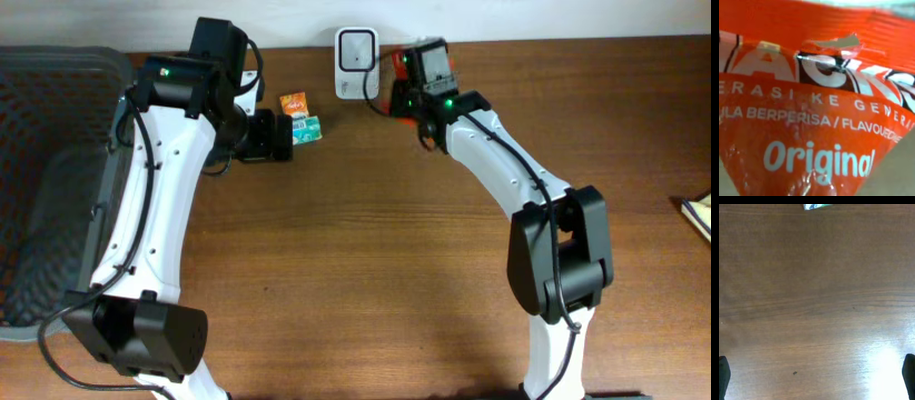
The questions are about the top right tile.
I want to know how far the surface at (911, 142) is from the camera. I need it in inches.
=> Around 8.1 in
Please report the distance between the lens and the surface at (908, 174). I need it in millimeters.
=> Around 198 mm
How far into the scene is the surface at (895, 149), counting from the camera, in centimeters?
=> Around 20.5 cm
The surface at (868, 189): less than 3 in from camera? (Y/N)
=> N
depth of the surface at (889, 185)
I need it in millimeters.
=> Around 196 mm
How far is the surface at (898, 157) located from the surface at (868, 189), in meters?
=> Around 0.046 m
